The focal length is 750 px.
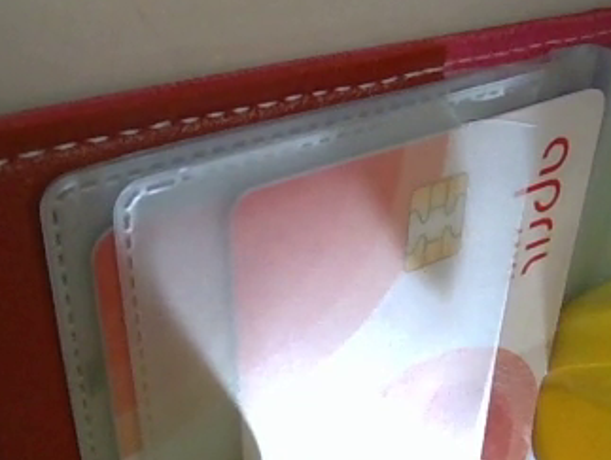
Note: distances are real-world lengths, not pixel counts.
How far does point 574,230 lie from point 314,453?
0.155 ft

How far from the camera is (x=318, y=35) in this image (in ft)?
0.25

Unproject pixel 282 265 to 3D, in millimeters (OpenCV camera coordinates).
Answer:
(-2, 4, 79)

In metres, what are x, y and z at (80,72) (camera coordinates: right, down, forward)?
(-0.020, -0.014, 0.064)

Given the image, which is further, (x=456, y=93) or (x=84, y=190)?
(x=456, y=93)

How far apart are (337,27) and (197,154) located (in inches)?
0.81

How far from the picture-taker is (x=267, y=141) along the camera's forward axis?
0.07 m

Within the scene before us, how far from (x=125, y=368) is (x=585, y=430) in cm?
6.0

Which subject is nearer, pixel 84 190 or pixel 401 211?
pixel 84 190

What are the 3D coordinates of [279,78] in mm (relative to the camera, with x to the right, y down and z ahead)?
(-3, -15, 72)

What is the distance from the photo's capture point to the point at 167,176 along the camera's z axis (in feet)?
0.22

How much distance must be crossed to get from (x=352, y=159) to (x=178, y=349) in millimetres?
27

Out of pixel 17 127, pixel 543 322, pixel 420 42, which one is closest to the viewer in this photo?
pixel 17 127

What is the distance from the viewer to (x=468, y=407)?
0.360 ft

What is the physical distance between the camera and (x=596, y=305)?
113mm

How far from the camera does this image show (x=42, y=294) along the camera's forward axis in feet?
0.22

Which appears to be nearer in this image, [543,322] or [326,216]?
[326,216]

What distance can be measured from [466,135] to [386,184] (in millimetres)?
12

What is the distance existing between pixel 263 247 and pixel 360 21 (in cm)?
2.5

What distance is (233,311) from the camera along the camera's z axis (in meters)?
0.08

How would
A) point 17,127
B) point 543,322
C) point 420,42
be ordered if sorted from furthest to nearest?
point 543,322
point 420,42
point 17,127

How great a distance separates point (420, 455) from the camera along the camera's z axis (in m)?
0.11

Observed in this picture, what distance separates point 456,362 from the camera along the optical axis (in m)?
0.10
